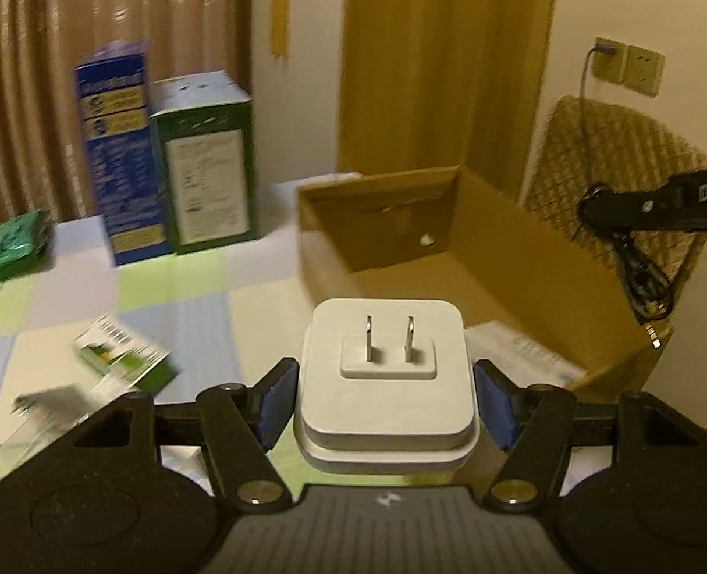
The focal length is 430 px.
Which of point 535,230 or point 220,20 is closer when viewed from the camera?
point 535,230

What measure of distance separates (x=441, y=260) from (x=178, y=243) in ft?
1.20

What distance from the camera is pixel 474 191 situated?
1.647 feet

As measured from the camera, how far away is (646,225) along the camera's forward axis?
17.9cm

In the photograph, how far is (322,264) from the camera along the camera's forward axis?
0.41m

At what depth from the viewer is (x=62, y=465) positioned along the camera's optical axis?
0.06 meters

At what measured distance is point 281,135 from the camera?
3.737ft

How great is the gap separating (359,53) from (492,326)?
0.54 meters

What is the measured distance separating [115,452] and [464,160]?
954 millimetres

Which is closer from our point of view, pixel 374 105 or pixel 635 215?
pixel 635 215

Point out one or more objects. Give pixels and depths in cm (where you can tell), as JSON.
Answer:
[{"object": "small green-and-white box", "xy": [124, 362], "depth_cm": 37.7}, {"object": "open cardboard box", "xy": [450, 263], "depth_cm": 57.8}, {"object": "black cable", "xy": [642, 281]}, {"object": "white power adapter", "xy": [386, 385], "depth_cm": 13.4}, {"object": "blue carton", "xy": [118, 153], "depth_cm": 46.7}, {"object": "green carton", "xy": [206, 159], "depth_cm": 51.3}]

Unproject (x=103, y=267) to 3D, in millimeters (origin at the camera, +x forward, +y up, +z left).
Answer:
(548, 23, 357)

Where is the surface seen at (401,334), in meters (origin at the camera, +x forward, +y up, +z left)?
(0.147, -0.016, -0.016)

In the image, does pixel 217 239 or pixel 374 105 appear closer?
pixel 217 239

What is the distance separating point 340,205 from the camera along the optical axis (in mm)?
487

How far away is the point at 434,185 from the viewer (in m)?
0.52

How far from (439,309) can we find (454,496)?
10.0 centimetres

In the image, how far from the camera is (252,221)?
594 mm
